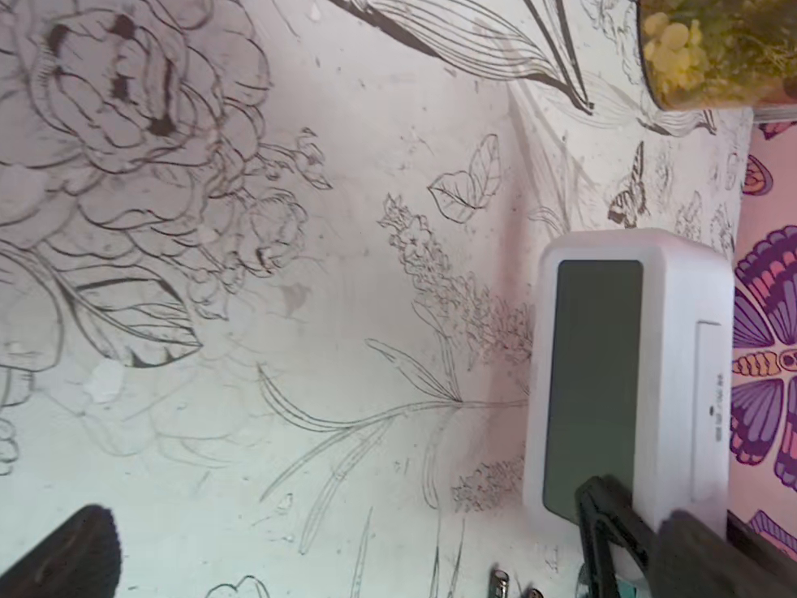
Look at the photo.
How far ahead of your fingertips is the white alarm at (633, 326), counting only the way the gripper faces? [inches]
4.9
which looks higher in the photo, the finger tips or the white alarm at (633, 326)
the white alarm at (633, 326)
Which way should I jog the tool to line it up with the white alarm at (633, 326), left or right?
right
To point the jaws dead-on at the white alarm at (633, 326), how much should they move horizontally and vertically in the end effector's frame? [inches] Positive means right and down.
(4.1, 1.9)
